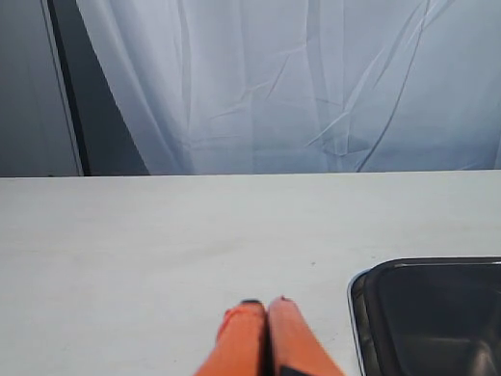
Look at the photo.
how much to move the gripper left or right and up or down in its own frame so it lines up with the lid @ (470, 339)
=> 134 millimeters to the right; 116 millimeters down
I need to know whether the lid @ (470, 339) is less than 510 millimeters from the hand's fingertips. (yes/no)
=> yes
